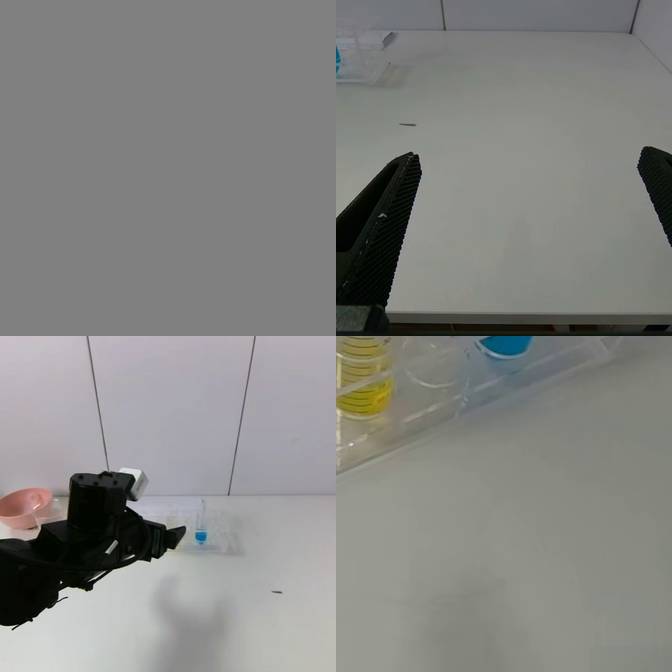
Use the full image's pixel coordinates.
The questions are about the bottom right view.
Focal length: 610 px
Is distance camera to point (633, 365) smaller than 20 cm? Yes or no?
No
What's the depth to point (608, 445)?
31.1 cm
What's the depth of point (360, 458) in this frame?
27.3 cm
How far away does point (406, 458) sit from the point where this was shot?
28.0 cm
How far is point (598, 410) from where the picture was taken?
31.7 cm
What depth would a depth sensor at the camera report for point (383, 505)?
26.9 cm
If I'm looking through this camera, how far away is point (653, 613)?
28.3 cm
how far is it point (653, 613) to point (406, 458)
12.8 cm
